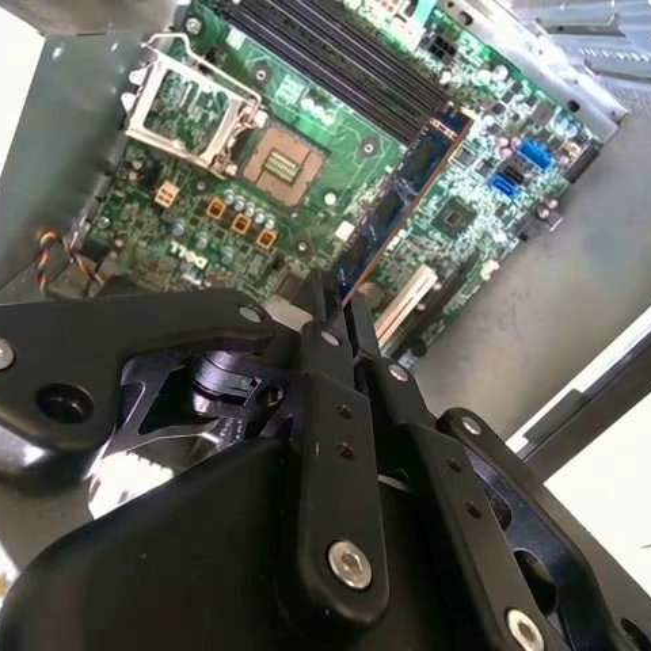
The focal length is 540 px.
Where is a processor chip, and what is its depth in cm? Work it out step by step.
Location: (285, 163)
Opposite edges: (266, 192), (300, 138)
Size in the image = sqrt((300 - 266)**2 + (192 - 138)**2) = 64 px
Physical size ~ 3.9 cm
Depth = focal length * physical size / size in the image = 540 * 3.9 / 64 = 32.9 cm
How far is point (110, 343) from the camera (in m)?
0.084
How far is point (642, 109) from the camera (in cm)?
29.2
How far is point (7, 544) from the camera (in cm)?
6.1
